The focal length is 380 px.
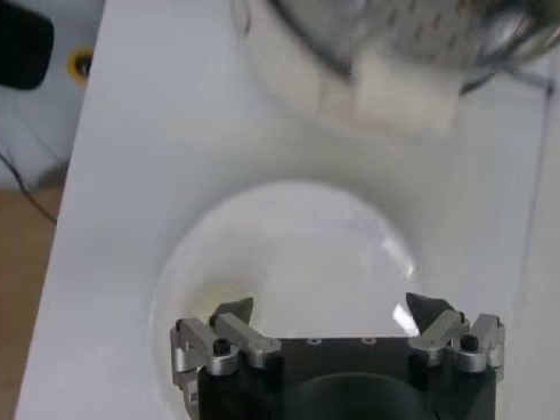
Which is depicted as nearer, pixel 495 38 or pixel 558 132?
pixel 495 38

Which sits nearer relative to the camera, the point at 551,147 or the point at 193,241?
the point at 193,241

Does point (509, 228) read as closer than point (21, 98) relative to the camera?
Yes

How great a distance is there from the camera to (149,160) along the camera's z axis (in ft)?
1.352

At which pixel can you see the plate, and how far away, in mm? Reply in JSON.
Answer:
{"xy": [291, 241], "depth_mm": 433}

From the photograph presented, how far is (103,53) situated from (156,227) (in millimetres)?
188

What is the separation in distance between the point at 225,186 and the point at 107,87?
155 millimetres

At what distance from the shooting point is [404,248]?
0.441 m

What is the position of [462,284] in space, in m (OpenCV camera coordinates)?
(0.249, 0.102, 0.488)

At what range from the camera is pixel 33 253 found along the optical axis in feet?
3.722

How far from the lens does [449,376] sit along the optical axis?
139mm

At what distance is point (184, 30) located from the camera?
42.4cm

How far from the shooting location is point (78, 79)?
34.15 inches

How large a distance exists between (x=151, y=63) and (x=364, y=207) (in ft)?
0.923

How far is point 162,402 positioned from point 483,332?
35.9cm

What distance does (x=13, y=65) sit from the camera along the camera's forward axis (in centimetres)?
82.3

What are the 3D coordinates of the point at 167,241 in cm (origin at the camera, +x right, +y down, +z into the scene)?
(-11.9, 3.4, 41.2)

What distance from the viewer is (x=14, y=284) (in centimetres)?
112.3
